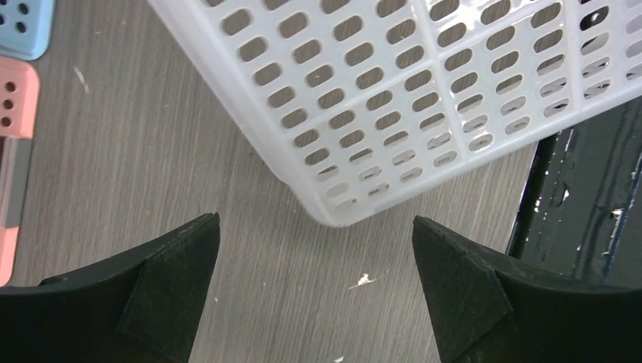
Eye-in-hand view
The Euclidean distance from the gripper fingertips to the blue basket @ (34, 29) is 302 millimetres.
